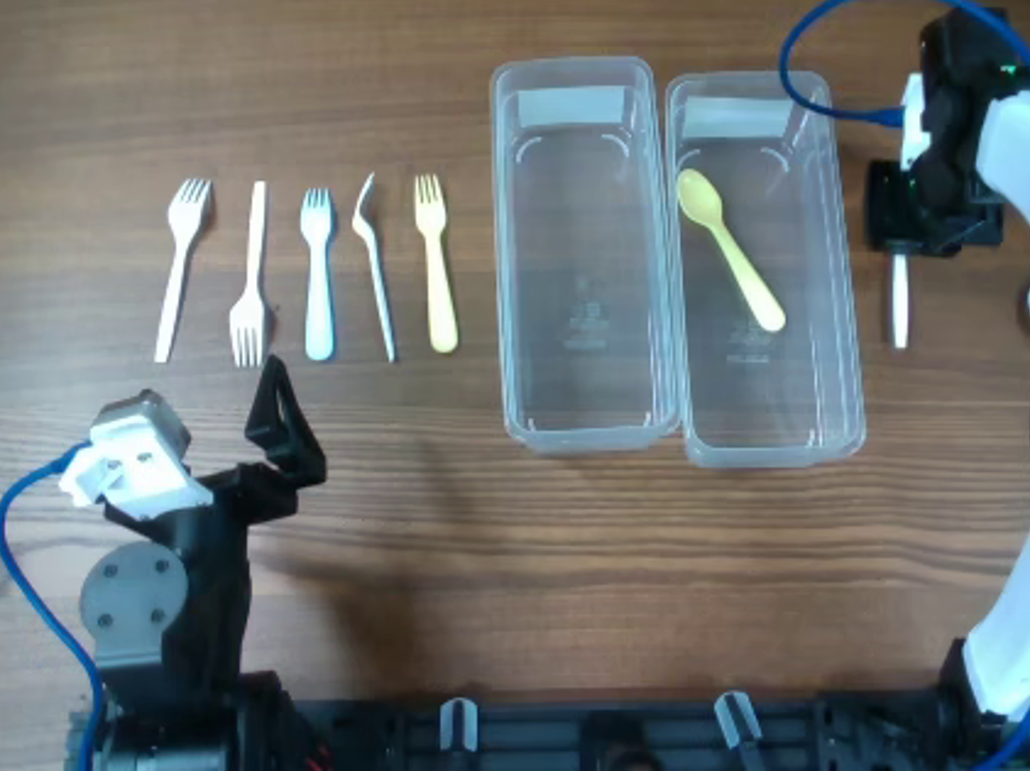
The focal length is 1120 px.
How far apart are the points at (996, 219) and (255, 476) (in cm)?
57.6
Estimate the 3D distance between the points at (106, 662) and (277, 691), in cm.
17.0
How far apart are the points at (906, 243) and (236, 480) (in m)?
0.521
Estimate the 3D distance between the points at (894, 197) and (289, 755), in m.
0.588
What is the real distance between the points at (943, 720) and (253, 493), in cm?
45.5
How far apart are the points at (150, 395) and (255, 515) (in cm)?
12.2
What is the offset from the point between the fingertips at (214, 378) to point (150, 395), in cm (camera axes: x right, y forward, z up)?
-4.5, 0.4, -1.2
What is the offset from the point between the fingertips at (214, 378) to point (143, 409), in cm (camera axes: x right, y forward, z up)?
-4.5, -0.7, -2.1
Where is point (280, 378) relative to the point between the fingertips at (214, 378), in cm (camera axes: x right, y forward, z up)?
5.1, -2.4, 0.1
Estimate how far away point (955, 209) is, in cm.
80.0
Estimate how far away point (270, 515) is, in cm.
72.1
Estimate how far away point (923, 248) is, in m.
0.867
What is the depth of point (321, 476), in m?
0.725
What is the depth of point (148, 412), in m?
0.757
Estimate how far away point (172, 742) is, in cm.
61.0
